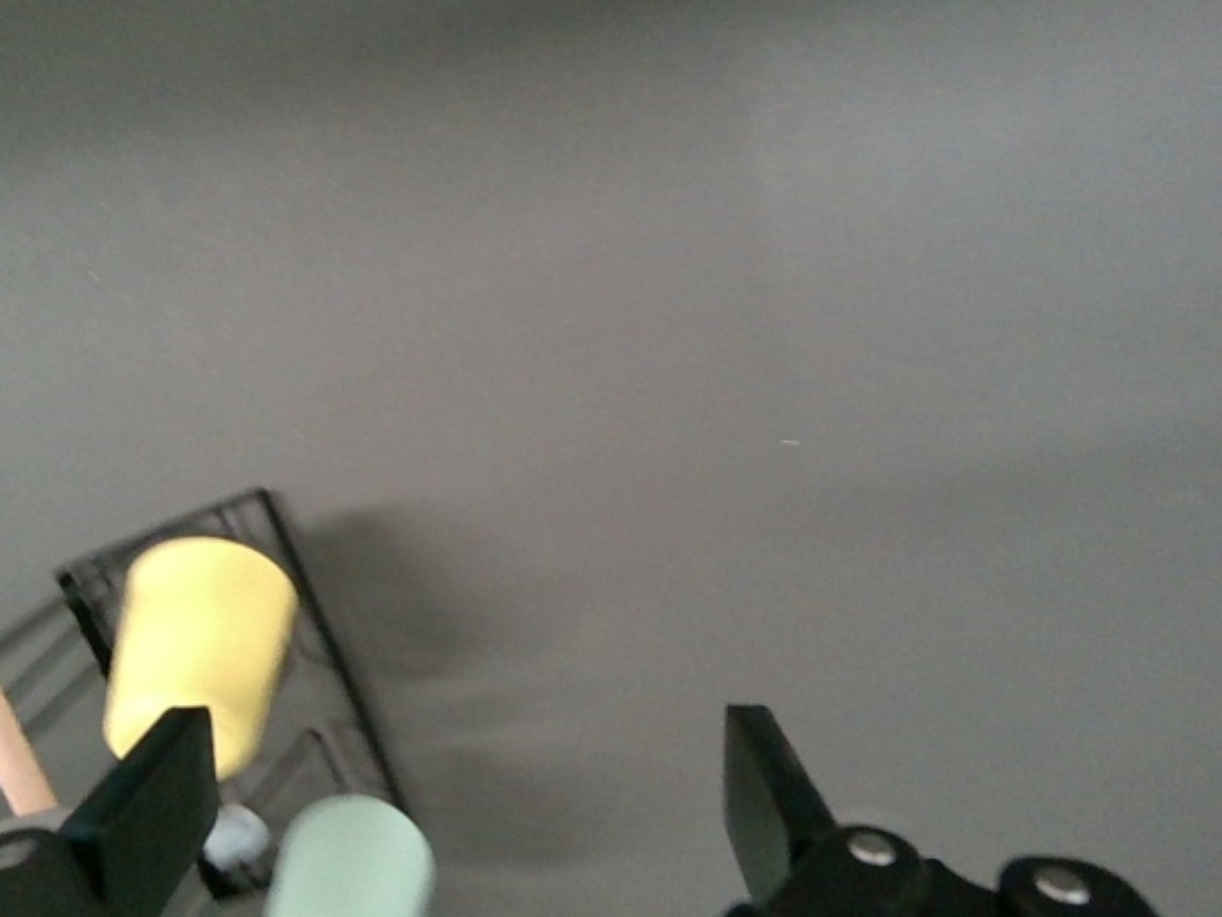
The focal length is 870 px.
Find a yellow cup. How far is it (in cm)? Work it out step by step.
Position in the image: (205, 643)
Edge pixels: (117, 637), (282, 671)
Span in pixels = sqrt((282 - 117)^2 + (671 - 637)^2) = 168 px
Actual span ≈ 7.2 cm
Distance = focal length * actual span / span in pixels = 870 * 7.2 / 168 = 37.3 cm
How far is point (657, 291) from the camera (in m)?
0.455
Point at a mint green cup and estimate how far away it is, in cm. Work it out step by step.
Position in the image: (351, 886)
Edge pixels: (274, 872), (427, 907)
Span in pixels = sqrt((427 - 274)^2 + (907 - 872)^2) = 157 px
Actual span ≈ 7.5 cm
Distance = focal length * actual span / span in pixels = 870 * 7.5 / 157 = 41.6 cm
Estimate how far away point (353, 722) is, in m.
0.508
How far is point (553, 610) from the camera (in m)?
0.490
